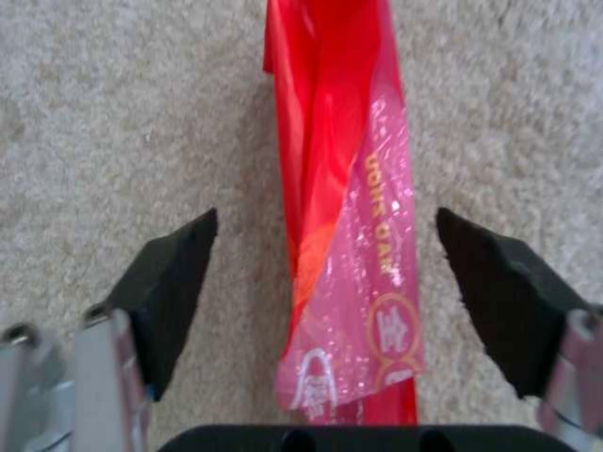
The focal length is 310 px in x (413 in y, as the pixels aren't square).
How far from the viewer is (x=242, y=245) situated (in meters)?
0.123

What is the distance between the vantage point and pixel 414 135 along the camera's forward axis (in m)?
0.152

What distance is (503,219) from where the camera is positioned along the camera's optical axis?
14.6cm

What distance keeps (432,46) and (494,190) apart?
0.205 feet

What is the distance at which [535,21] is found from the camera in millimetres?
154

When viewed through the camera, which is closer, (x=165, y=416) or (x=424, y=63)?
(x=165, y=416)

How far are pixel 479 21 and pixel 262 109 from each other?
11.8 centimetres

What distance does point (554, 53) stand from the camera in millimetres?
152

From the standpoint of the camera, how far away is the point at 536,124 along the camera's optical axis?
0.489 ft

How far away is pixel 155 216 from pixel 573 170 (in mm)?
191

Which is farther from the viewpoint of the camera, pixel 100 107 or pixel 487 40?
pixel 487 40

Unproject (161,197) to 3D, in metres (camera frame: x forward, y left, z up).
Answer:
(0.125, 0.058, 0.009)

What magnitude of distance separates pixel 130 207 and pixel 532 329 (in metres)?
0.142

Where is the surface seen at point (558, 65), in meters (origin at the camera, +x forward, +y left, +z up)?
(0.151, -0.127, 0.060)

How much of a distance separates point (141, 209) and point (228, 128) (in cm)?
4.4

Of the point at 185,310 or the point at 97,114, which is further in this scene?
the point at 97,114

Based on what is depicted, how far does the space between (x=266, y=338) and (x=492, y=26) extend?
0.160m

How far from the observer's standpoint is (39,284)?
118 millimetres

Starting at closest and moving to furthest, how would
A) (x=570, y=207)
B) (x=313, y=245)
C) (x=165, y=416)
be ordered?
1. (x=313, y=245)
2. (x=165, y=416)
3. (x=570, y=207)

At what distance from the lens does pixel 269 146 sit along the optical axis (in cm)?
12.9

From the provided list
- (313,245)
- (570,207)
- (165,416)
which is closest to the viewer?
(313,245)

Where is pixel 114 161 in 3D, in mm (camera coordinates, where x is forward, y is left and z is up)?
(127, 79, 20)

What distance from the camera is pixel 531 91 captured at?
0.151m
